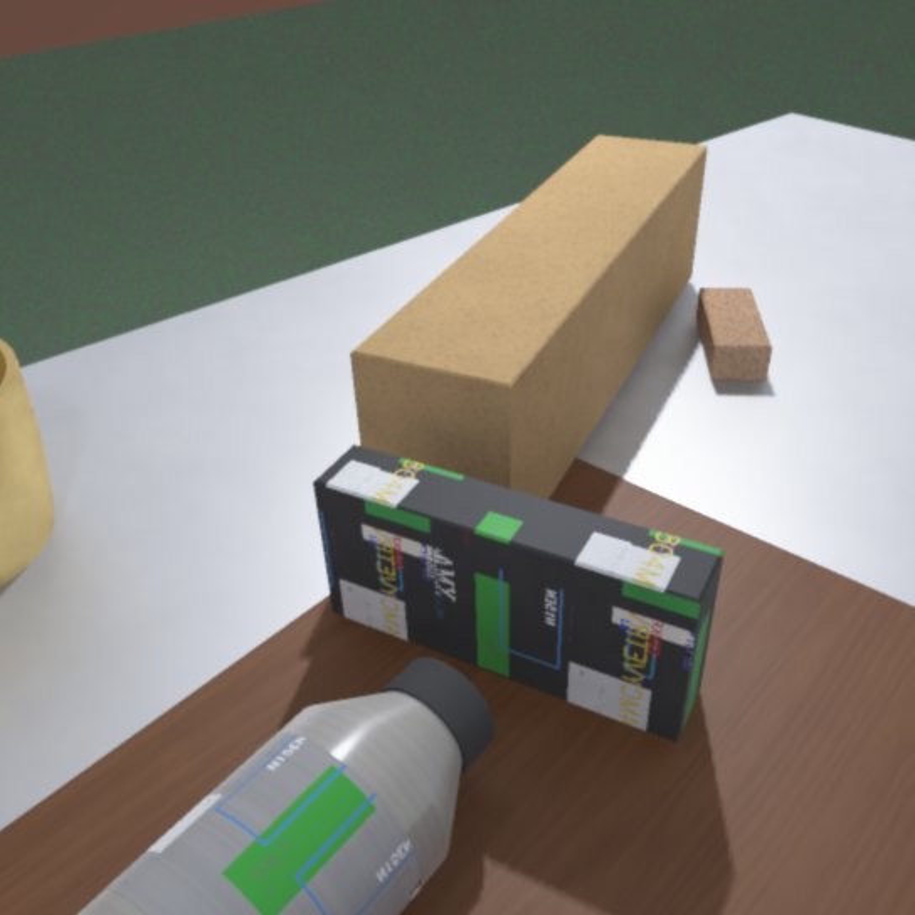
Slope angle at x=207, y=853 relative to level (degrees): 6
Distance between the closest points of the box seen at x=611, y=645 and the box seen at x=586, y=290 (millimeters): 27
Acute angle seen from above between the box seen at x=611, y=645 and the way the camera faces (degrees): 61
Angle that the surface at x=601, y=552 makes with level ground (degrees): 0
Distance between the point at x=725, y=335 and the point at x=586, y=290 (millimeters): 115
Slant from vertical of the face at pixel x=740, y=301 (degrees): 90
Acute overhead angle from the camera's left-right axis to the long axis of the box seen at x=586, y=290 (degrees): 64
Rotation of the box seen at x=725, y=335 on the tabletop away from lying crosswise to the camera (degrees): 85
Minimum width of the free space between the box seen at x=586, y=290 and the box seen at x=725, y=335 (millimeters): 13
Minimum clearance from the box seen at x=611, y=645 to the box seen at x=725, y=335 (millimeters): 184
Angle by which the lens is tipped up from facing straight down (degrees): 55
